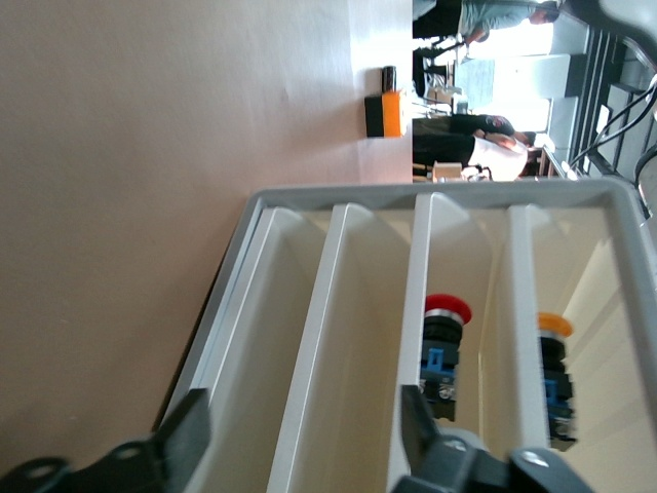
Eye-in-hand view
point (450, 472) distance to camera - 9.7 cm
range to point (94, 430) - 20.5 cm
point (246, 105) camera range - 33.5 cm
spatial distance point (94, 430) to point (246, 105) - 25.8 cm
